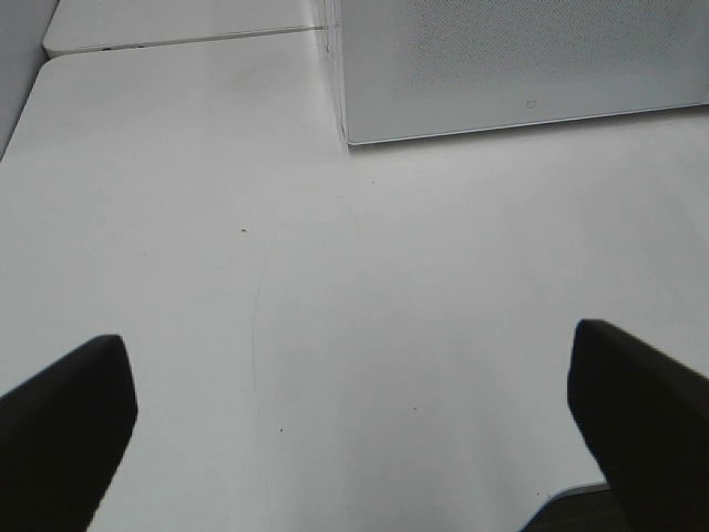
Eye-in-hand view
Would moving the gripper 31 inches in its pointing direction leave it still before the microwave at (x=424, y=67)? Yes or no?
No.
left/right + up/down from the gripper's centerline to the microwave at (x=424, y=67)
2.5 inches to the right, then 1.8 inches up.
